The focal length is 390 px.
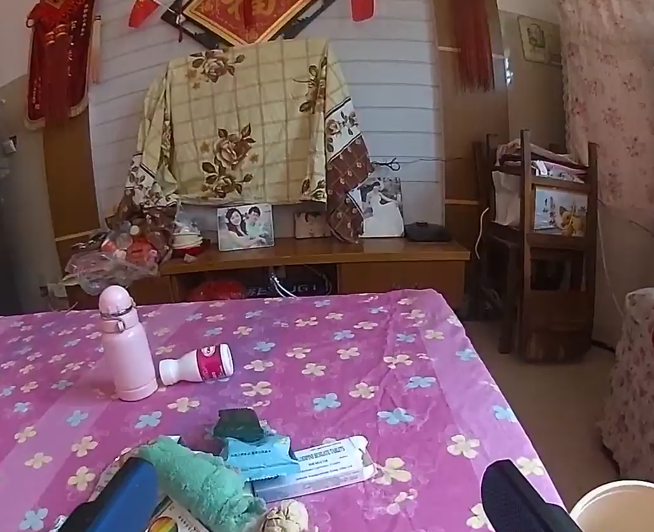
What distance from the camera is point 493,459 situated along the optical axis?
1.172ft

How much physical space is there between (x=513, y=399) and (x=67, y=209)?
2281 mm

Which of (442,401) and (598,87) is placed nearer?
(442,401)

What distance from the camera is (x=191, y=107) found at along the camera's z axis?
160.4 cm

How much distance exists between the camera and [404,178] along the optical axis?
1.803 meters

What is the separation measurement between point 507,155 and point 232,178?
3.830 ft

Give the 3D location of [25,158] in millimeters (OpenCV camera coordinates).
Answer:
(-1711, -735, 1729)

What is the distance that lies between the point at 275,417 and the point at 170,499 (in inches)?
7.78

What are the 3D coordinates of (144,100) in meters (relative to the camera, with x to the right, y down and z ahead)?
(-0.886, -0.874, 1.694)

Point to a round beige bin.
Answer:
(640, 527)

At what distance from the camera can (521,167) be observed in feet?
4.375

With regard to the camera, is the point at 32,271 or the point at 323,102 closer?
the point at 323,102

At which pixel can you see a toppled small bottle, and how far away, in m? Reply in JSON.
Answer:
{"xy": [197, 364], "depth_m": 0.532}

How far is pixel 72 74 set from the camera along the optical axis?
1.589 meters

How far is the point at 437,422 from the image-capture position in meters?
0.430

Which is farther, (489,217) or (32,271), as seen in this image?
(32,271)

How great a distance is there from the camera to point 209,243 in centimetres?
176.3

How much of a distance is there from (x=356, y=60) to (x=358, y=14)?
9.45 inches

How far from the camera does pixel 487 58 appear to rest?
5.287 ft

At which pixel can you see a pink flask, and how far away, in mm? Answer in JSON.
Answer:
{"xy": [124, 348], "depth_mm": 482}

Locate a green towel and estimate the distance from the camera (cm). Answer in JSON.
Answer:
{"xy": [200, 482], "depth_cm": 25.6}
